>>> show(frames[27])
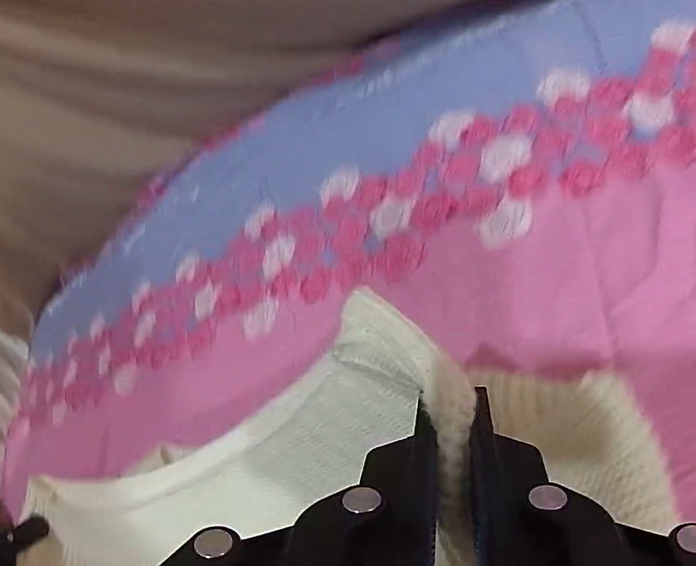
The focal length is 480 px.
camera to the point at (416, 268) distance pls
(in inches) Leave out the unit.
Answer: 11.9
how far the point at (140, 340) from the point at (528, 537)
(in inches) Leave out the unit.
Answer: 18.7
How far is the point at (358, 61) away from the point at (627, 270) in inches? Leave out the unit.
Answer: 17.1
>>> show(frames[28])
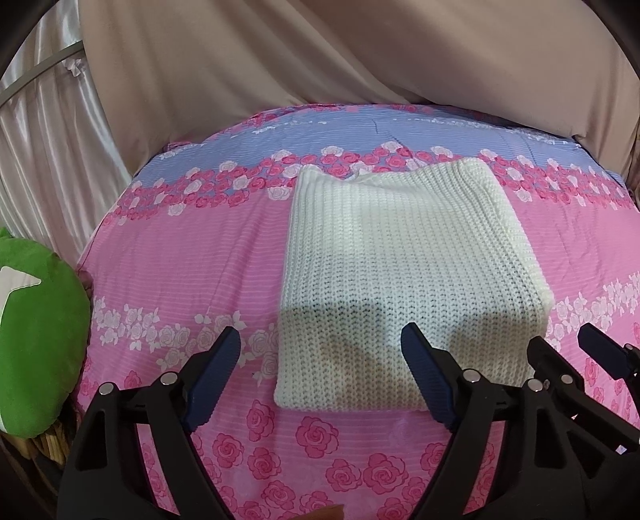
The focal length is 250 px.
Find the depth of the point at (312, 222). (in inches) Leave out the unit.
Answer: 8.5
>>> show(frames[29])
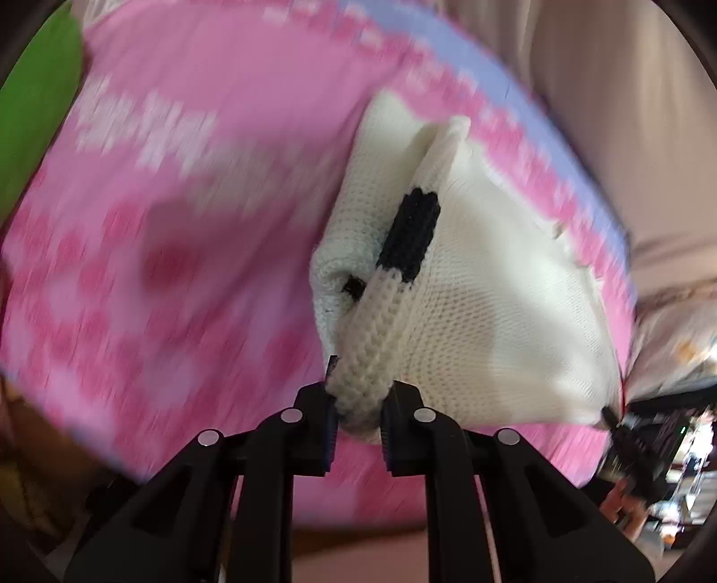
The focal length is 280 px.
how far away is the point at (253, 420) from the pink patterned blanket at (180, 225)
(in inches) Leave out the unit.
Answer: 5.1
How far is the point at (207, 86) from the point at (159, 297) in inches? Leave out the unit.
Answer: 6.7
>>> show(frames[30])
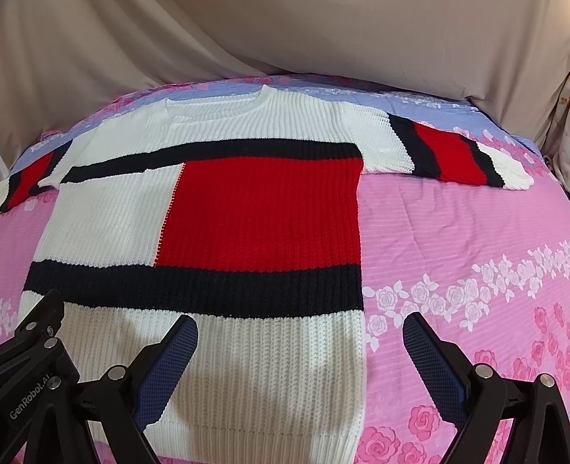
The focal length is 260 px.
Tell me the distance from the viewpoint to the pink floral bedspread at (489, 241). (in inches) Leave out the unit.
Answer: 11.1
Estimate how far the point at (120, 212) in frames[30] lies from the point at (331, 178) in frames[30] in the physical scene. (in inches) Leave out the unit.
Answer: 9.4
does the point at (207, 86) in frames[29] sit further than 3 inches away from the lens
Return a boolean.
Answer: true
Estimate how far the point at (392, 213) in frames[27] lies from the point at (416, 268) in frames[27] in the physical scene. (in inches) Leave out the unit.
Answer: 2.3
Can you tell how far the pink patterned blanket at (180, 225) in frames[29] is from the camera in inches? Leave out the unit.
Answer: 5.6
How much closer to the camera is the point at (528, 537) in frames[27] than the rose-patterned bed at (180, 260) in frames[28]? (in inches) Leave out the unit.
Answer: 8.9
